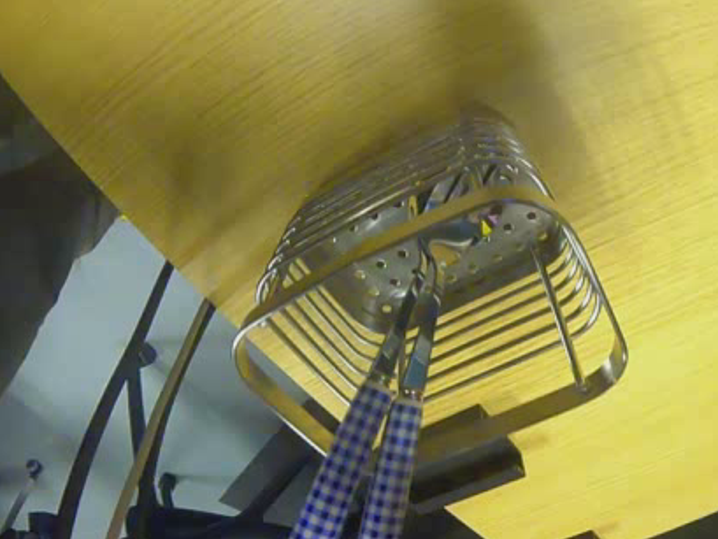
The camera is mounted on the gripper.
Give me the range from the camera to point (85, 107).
About 225 mm.

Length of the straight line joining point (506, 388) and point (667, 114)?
About 165 mm.

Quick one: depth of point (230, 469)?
About 1210 mm.

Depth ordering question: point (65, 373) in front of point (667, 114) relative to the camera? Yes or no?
No.

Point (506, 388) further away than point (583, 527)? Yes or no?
No.

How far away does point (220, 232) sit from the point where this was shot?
About 240 mm.

